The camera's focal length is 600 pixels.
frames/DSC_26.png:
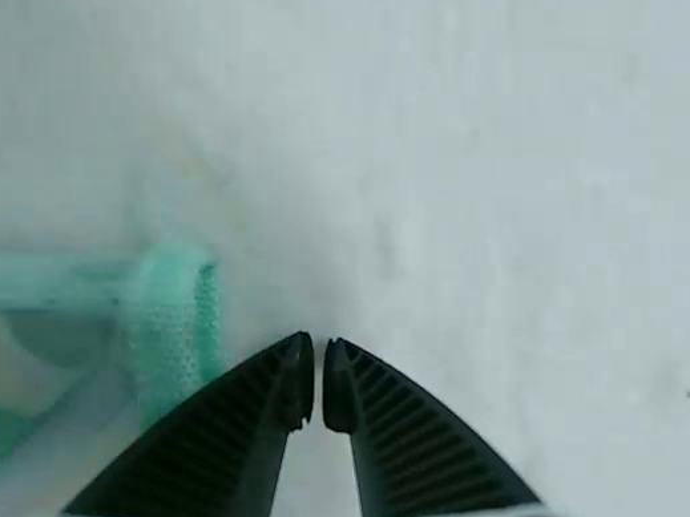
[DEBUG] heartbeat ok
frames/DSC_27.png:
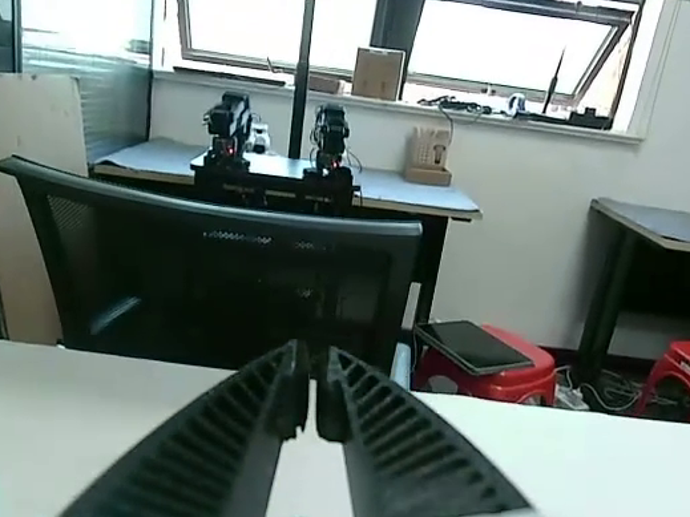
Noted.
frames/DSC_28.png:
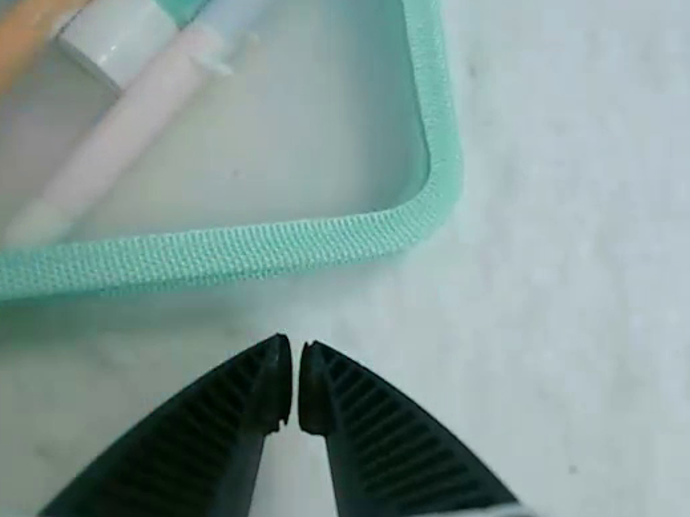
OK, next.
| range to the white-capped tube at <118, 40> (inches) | 5.7 |
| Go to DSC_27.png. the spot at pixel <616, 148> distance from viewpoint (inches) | 87.2 |
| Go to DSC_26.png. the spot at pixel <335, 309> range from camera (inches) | 6.2 |
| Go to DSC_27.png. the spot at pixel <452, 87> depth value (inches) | 89.5 |
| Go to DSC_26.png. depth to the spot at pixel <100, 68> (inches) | 5.3 |
